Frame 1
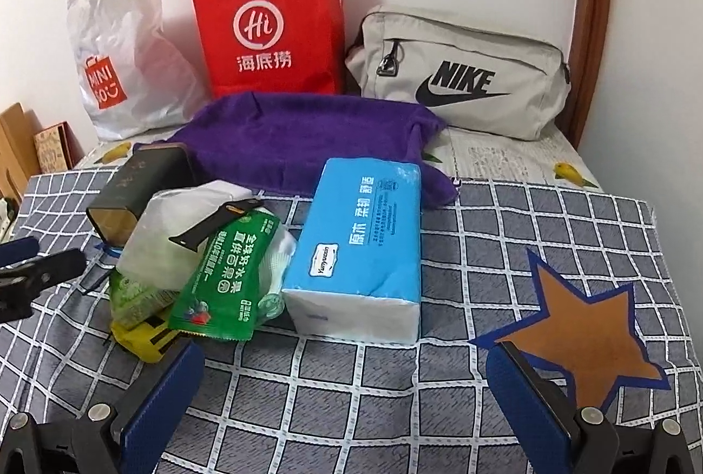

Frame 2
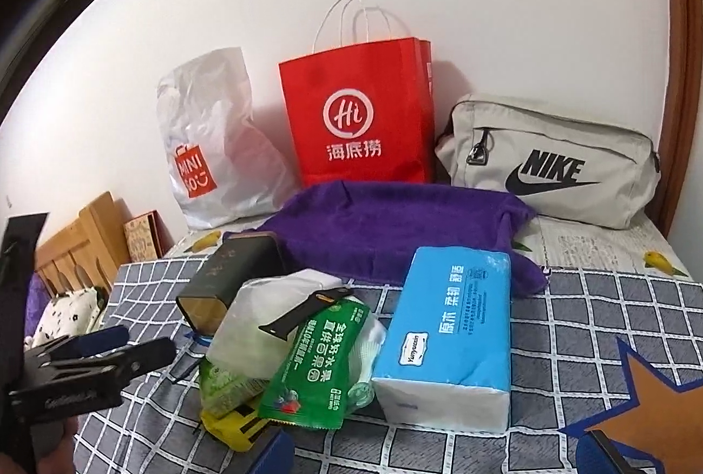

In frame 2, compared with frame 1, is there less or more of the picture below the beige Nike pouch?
Less.
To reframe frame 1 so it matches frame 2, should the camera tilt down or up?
Up.
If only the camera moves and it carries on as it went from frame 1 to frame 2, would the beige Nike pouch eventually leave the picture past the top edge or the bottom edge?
The bottom edge.
